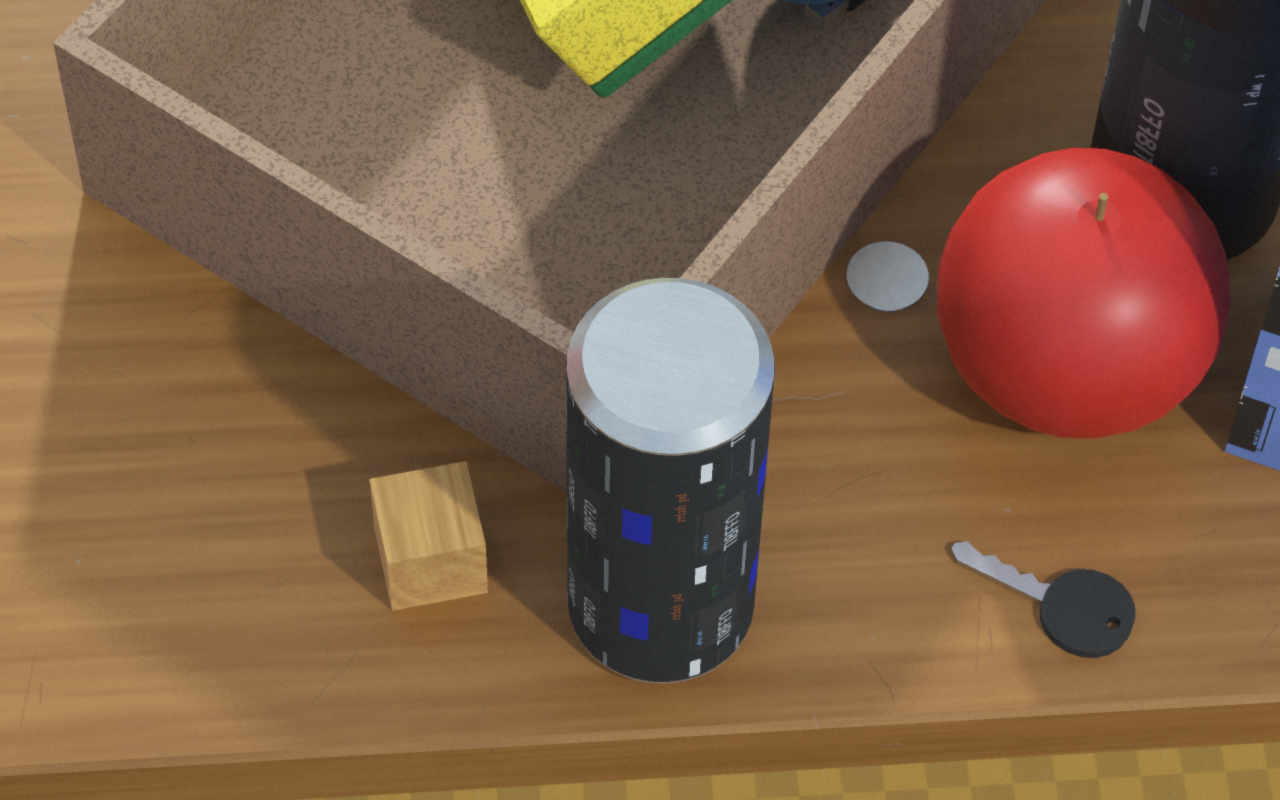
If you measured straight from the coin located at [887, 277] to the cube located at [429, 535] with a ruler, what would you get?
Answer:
Close to 6.8 inches.
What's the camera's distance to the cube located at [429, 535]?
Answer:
It's 39.6 inches away.
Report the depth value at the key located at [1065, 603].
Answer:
Looks like 40.3 inches.
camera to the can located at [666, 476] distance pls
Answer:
35.9 inches.
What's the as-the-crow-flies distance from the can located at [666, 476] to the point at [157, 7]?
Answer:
approx 9.9 inches
